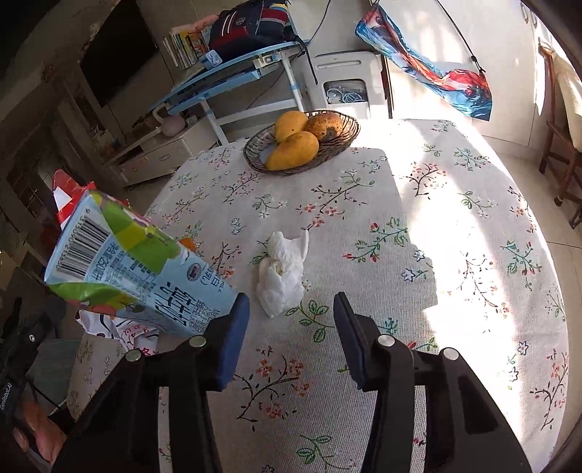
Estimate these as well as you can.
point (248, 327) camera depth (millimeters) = 142
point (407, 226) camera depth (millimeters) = 151
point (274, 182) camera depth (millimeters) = 234
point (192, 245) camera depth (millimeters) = 211
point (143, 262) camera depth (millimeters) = 85
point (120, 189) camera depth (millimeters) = 2026
